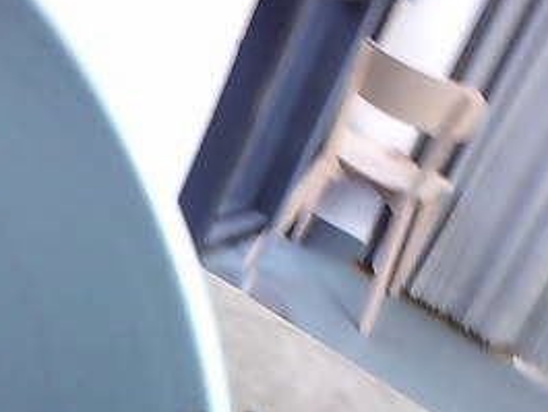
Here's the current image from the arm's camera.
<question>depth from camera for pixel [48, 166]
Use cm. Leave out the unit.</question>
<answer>14.6</answer>
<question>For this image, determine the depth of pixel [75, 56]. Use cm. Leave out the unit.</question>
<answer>12.4</answer>
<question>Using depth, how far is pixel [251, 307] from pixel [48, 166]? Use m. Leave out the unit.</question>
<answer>0.760</answer>
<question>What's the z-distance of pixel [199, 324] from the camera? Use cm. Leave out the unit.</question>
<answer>12.2</answer>
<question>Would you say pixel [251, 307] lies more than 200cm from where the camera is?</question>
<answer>no</answer>
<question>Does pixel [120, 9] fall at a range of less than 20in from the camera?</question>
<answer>no</answer>
